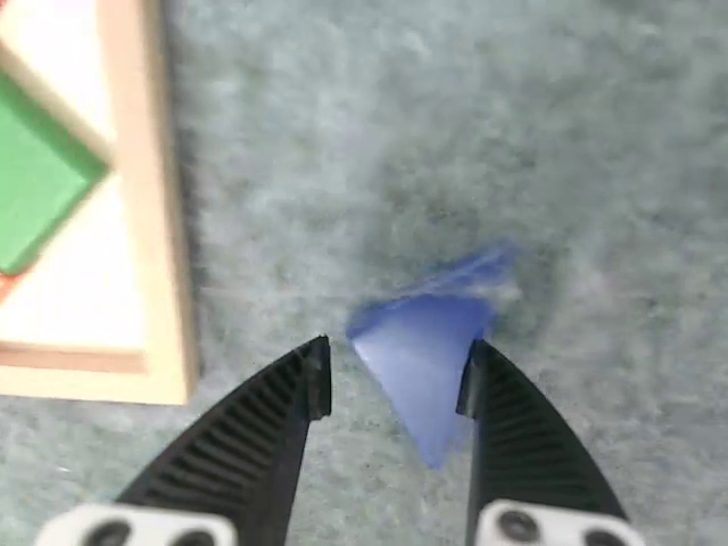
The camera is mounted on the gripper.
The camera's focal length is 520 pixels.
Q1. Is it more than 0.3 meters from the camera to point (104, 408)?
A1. No.

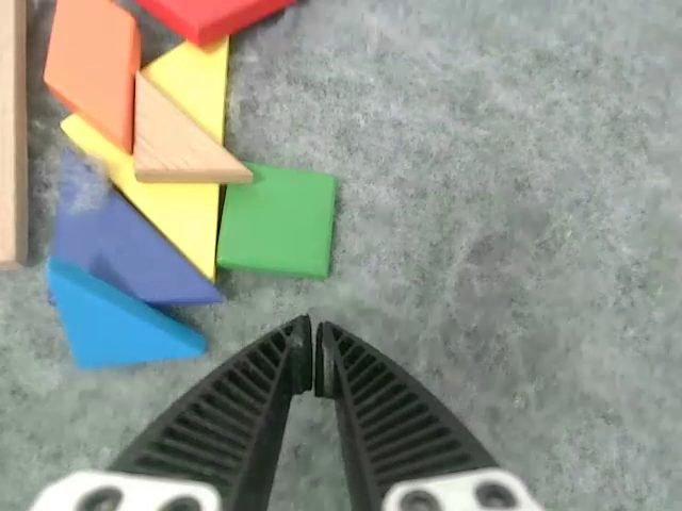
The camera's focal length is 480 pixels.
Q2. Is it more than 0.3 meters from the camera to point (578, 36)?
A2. No.

